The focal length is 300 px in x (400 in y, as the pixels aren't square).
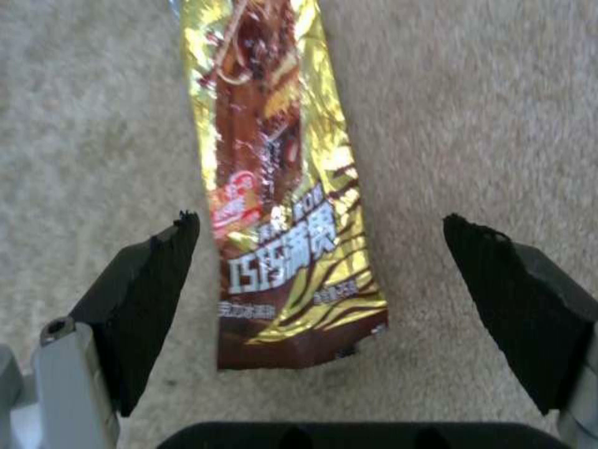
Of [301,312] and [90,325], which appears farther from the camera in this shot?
[301,312]

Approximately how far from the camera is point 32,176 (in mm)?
173

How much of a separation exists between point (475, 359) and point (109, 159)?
0.21m

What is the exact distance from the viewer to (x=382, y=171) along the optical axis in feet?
0.51

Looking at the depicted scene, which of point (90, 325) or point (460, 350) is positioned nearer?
point (90, 325)

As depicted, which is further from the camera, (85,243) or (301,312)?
(85,243)

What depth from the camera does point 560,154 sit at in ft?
0.49

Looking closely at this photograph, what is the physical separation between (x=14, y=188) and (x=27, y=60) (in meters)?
0.06

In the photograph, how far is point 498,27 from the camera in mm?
154

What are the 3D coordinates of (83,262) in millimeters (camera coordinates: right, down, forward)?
(-120, 15, 167)

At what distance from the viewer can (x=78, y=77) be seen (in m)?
0.17

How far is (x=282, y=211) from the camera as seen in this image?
0.14 m

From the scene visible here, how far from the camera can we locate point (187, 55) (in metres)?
0.16

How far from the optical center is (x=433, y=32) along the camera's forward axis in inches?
6.16

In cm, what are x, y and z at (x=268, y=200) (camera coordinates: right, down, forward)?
(-1.5, -1.0, 14.5)

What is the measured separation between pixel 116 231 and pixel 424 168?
0.544 feet

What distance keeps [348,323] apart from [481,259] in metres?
0.06
